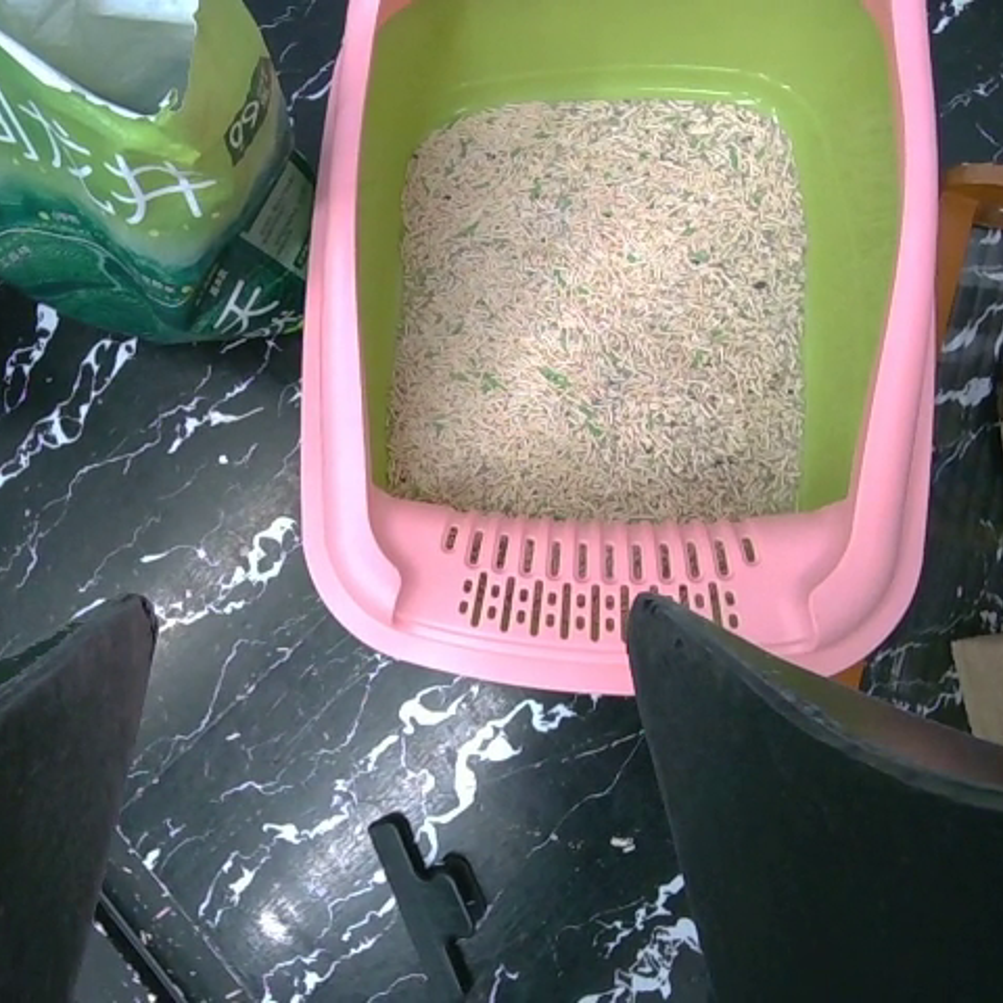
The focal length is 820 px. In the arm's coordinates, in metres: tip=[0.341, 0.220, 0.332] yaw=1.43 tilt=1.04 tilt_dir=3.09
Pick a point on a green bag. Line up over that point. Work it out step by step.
Green bag: at (105, 161)
Where the gripper would land: (478, 635)
Error right in the picture ≈ -0.128 m
Error up in the picture ≈ 0.176 m
Picture right, in the arm's axes = (cos(yaw), sin(yaw)) = (cos(1.43), sin(1.43)) = (0.140, 0.990)
Picture up, in the arm's axes = (-sin(yaw), cos(yaw)) = (-0.990, 0.140)
Move = error right × picture right + error up × picture up = -0.128 × (0.140, 0.990) + 0.176 × (-0.990, 0.140) = (-0.192, -0.102) m
Target = tip + move = (0.341, 0.220) + (-0.192, -0.102) = (0.149, 0.118) m
Distance to move = √((-0.192)² + (-0.102)²) = 0.217 m
Lined up to begin with (within 0.02 m)? 0.217 ≥ 0.02, so no
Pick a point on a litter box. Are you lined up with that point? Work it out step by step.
Litter box: at (471, 594)
Where the gripper would land: (478, 635)
Error right in the picture ≈ -0.004 m
Error up in the picture ≈ 0.018 m
Picture right, in the arm's axes = (cos(yaw), sin(yaw)) = (cos(1.43), sin(1.43)) = (0.140, 0.990)
Picture up, in the arm's axes = (-sin(yaw), cos(yaw)) = (-0.990, 0.140)
Move = error right × picture right + error up × picture up = -0.004 × (0.140, 0.990) + 0.018 × (-0.990, 0.140) = (-0.018, -0.001) m
Target = tip + move = (0.341, 0.220) + (-0.018, -0.001) = (0.323, 0.219) m
Distance to move = √((-0.018)² + (-0.001)²) = 0.018 m
Lined up (within 0.02 m)? 0.018 < 0.02, so yes
